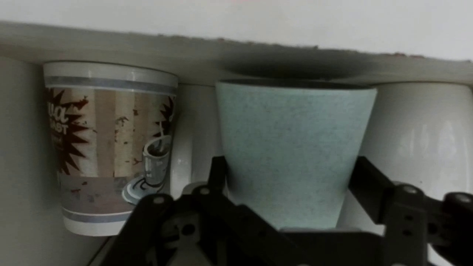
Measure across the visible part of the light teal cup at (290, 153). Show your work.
Actual size ≈ 6.8 cm
Opposite edges: (224, 153), (357, 155)
Apparent size = √((357 - 224)² + (155 - 153)²) = 133 px
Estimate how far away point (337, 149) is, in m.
0.125
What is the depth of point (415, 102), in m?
0.168
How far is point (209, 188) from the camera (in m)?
0.121
